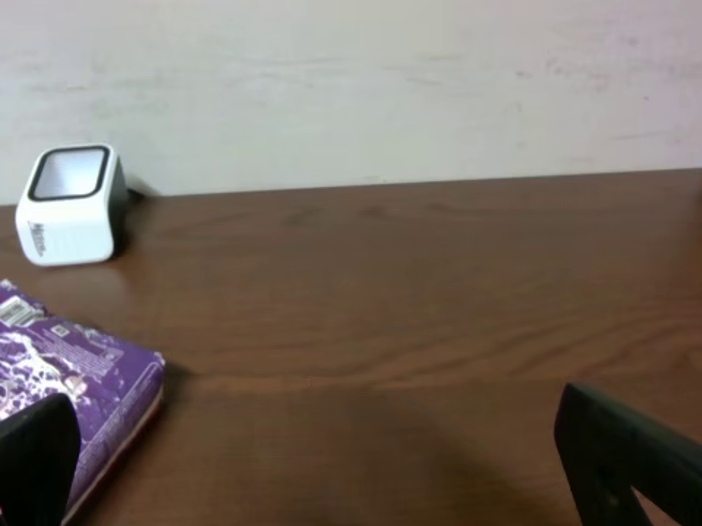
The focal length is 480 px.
In this image, the depth of the point at (103, 414) is roughly 23.6 centimeters.
In the comparison between the point at (98, 89) and the point at (581, 107), the closer to the camera is the point at (98, 89).
Between the point at (459, 434) and the point at (148, 209), the object deeper in the scene is the point at (148, 209).
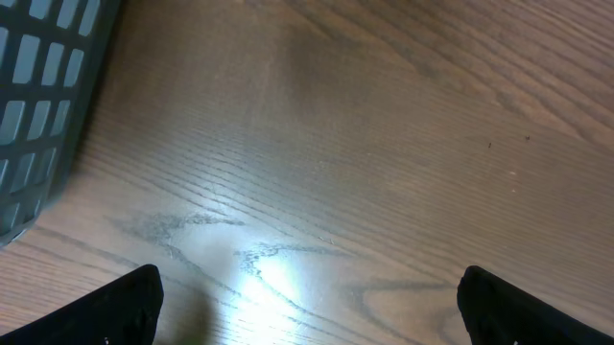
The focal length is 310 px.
In this image, the depth of the point at (127, 79) is roughly 26.2 centimeters.
Between the point at (150, 34) and the point at (567, 167), the object deeper in the scene is the point at (567, 167).
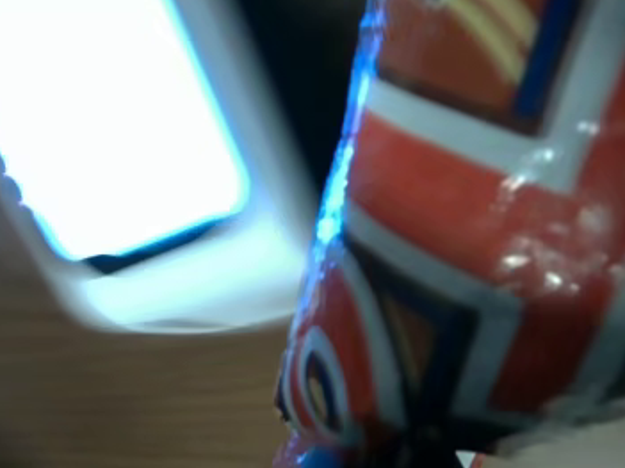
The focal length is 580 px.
In this image, the depth of the point at (0, 16) is roughly 15.7 centimeters.
Between the point at (157, 362) and the point at (52, 118), the object deeper in the scene is the point at (157, 362).
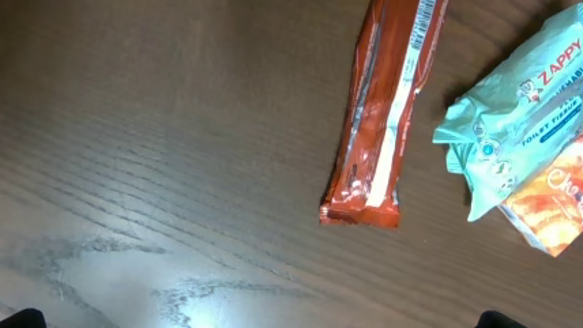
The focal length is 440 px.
In this image, the depth of the point at (368, 227) is roughly 30.3 centimeters.
